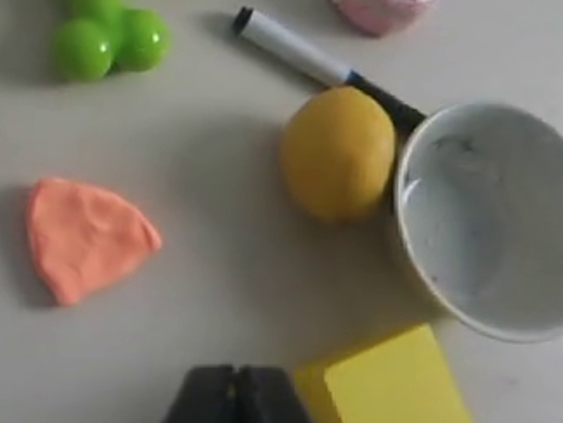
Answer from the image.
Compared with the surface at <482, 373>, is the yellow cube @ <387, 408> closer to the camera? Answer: yep
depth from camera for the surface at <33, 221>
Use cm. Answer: The depth is 38.9cm.
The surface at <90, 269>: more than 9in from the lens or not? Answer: yep
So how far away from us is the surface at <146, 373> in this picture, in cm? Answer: About 40.3cm.
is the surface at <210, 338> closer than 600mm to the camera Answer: yep
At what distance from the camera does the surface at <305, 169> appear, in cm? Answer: 42.0cm.
